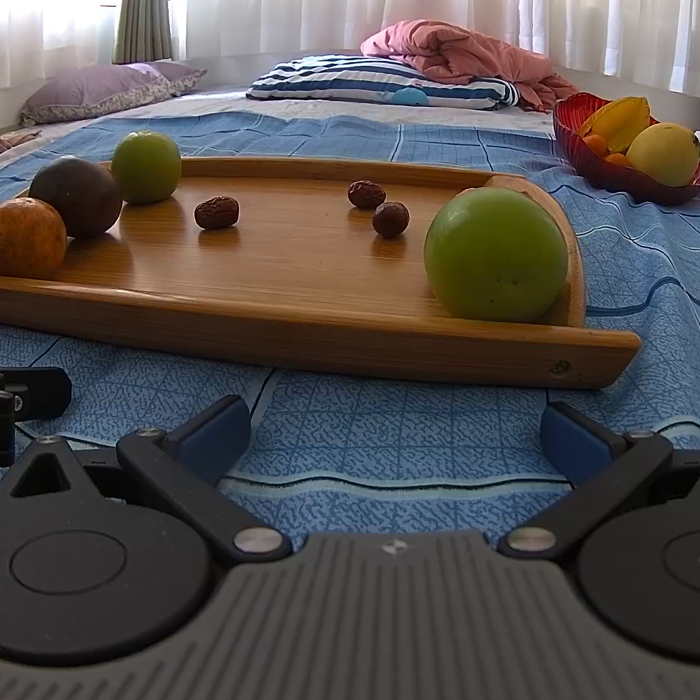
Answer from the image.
measured depth of the orange fruit near column 24, row 237 (meters) ... 0.177
sensor-to-green fruit near column 494, row 251 distance (meters) ... 0.167
width of the green fruit near column 494, row 251 in scene (meters) ... 0.056
the yellow fruit near column 665, row 152 camera depth (meters) ... 0.433
3D dist the orange fruit near column 24, row 237 to the yellow fruit near column 665, row 152 (meters) ... 0.555
